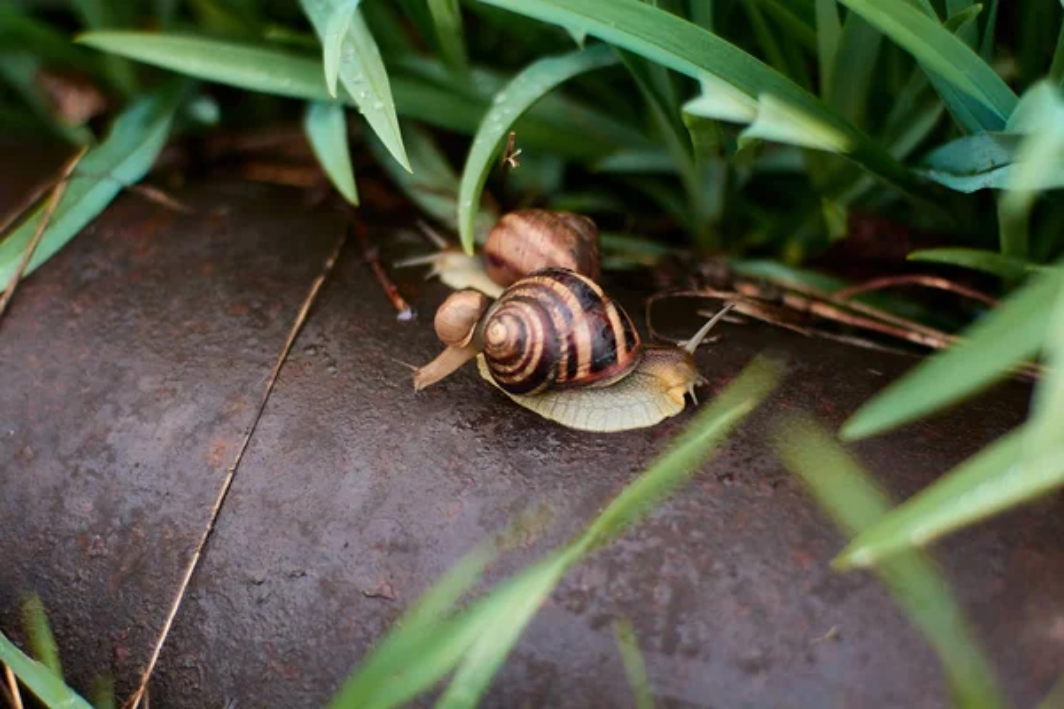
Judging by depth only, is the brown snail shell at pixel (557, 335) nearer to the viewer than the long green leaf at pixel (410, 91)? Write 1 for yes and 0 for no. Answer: 1
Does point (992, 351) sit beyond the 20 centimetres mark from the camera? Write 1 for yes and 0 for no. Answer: 1
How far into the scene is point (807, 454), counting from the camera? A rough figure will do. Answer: 32 centimetres
